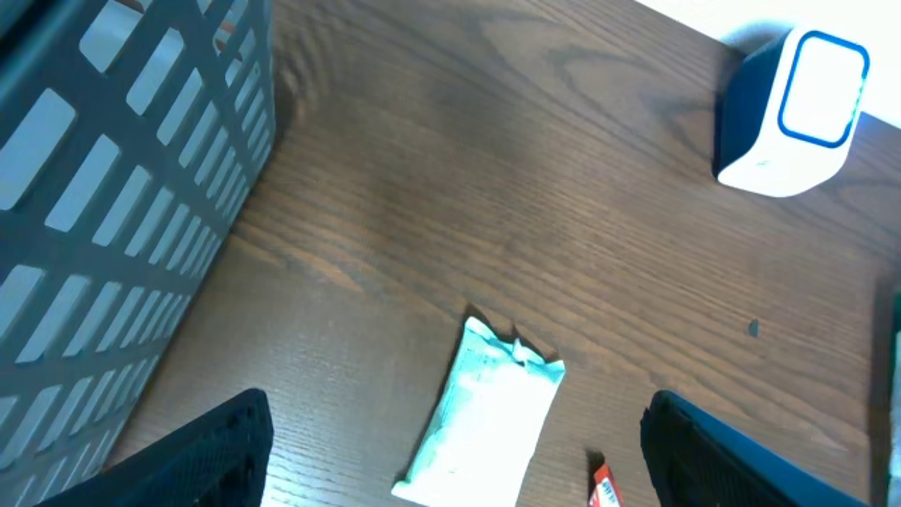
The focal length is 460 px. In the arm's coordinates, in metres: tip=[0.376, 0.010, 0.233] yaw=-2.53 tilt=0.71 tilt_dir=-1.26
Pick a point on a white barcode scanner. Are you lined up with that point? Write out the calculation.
White barcode scanner: at (796, 85)
Spot straight below the gripper: (366, 369)
Gap right in the picture ≈ 0.325 m
Gap up in the picture ≈ 0.228 m
Picture right, in the arm's axes = (cos(yaw), sin(yaw)) = (cos(-2.53), sin(-2.53)) = (-0.819, -0.574)
Picture up, in the arm's axes = (-sin(yaw), cos(yaw)) = (0.574, -0.819)
Move = gap right × picture right + gap up × picture up = 0.325 × (-0.819, -0.574) + 0.228 × (0.574, -0.819) = (-0.135, -0.373) m
Goal = tip + move = (0.376, 0.010) + (-0.135, -0.373) = (0.241, -0.363) m
Length of the move = √((-0.135)² + (-0.373)²) = 0.397 m
Lined up (within 0.02 m)? 0.397 ≥ 0.02, so no
